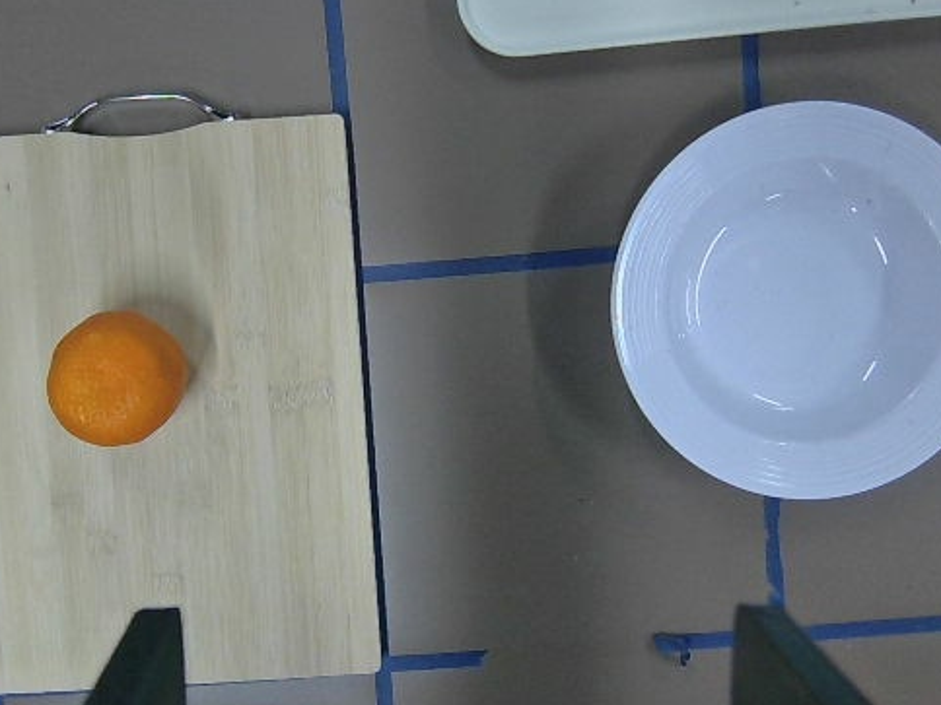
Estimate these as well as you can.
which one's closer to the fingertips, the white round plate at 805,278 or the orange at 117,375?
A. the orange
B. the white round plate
A
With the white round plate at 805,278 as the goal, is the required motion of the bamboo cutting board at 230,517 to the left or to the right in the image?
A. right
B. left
A
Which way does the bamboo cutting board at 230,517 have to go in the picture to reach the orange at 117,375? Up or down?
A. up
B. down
A
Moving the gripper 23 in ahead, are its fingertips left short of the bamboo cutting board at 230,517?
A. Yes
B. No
B
